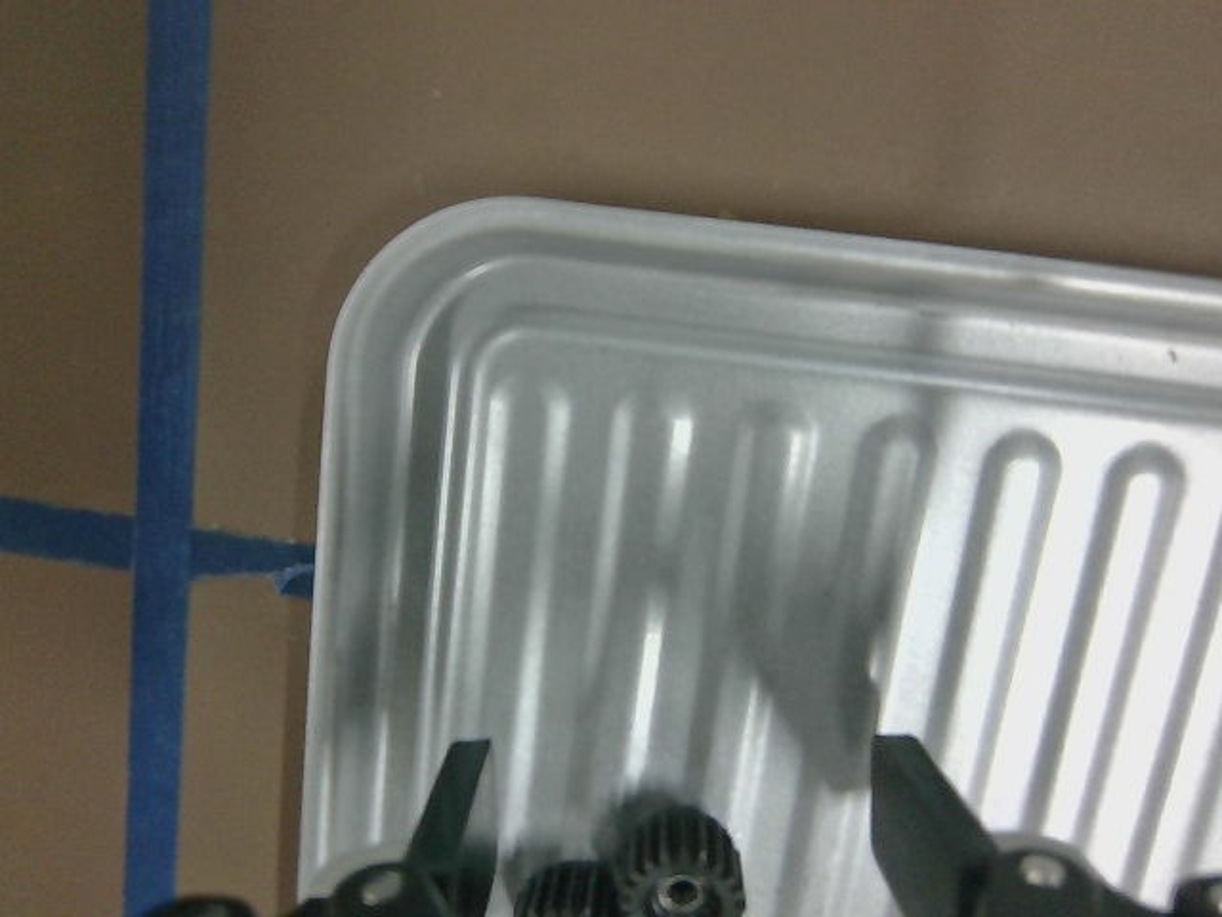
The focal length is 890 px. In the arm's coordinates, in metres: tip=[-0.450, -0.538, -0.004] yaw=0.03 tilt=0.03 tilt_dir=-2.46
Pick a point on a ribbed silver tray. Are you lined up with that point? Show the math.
Ribbed silver tray: at (573, 480)
Where the gripper would land: (680, 778)
Gap right in the image ≈ -0.016 m
Gap up in the image ≈ 0.056 m
Image right, in the arm's axes = (cos(yaw), sin(yaw)) = (cos(0.03), sin(0.03)) = (1.000, 0.030)
Image up, in the arm's axes = (-sin(yaw), cos(yaw)) = (-0.030, 1.000)
Move = gap right · image right + gap up · image up = -0.016 · (1.000, 0.030) + 0.056 · (-0.030, 1.000) = (-0.018, 0.056) m
Target = tip + move = (-0.450, -0.538) + (-0.018, 0.056) = (-0.468, -0.482) m
Length of the move = √((-0.018)² + 0.056²) = 0.059 m
Lined up (within 0.02 m)? 0.059 ≥ 0.02, so no
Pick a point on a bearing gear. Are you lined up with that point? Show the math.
Bearing gear: at (669, 875)
Where the gripper would land: (680, 778)
Gap right in the image ≈ -0.002 m
Gap up in the image ≈ -0.011 m
Image right, in the arm's axes = (cos(yaw), sin(yaw)) = (cos(0.03), sin(0.03)) = (1.000, 0.030)
Image up, in the arm's axes = (-sin(yaw), cos(yaw)) = (-0.030, 1.000)
Move = gap right · image right + gap up · image up = -0.002 · (1.000, 0.030) + (-0.011) · (-0.030, 1.000) = (-0.002, -0.011) m
Target = tip + move = (-0.450, -0.538) + (-0.002, -0.011) = (-0.452, -0.549) m
Length of the move = √((-0.002)² + (-0.011)²) = 0.011 m
Lined up (within 0.02 m)? 0.011 < 0.02, so yes
